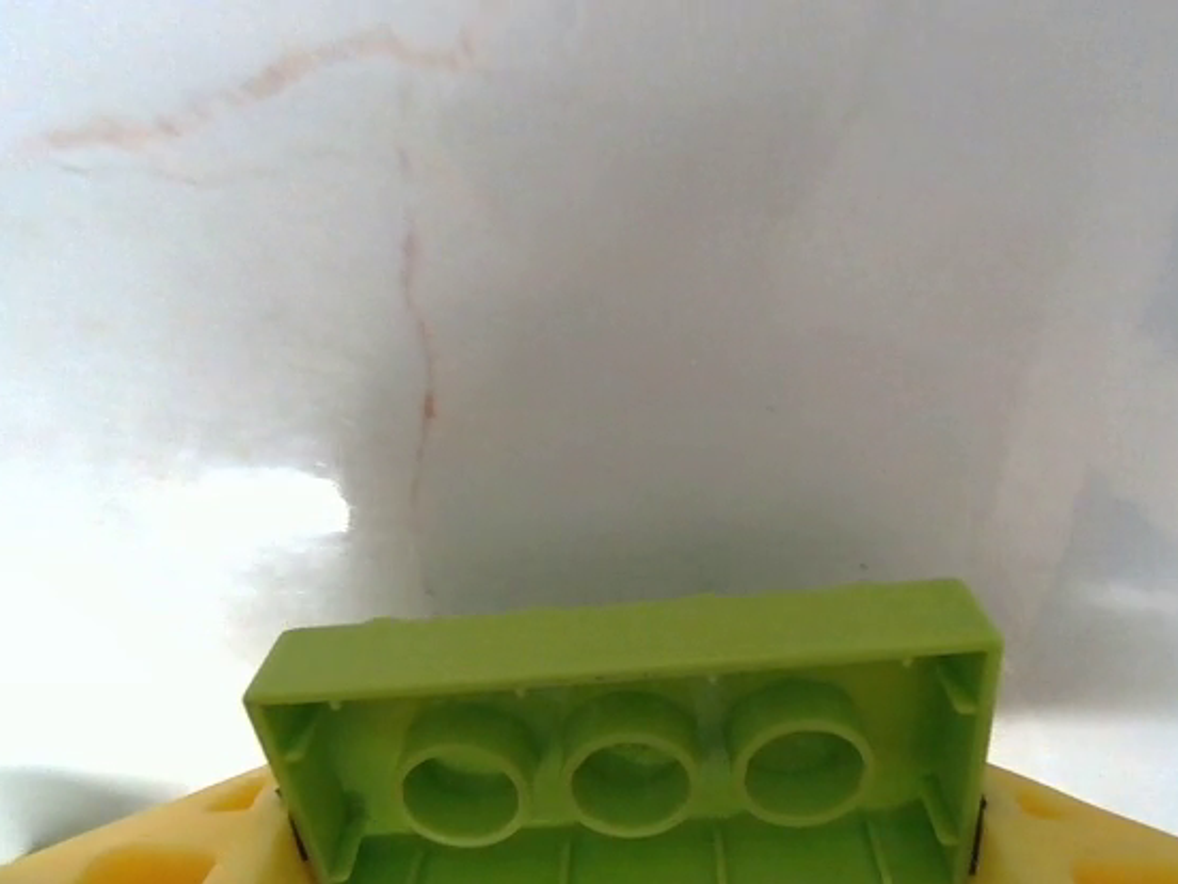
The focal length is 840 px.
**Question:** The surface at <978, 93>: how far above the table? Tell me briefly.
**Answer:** The surface at <978, 93> is 0.000 meters above the table.

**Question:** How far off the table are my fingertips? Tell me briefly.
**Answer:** To bring its tips level with the table, the hand must descend 0.016 meters.

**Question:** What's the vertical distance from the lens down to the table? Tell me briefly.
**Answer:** The lens's height over the table is 0.086 meters.

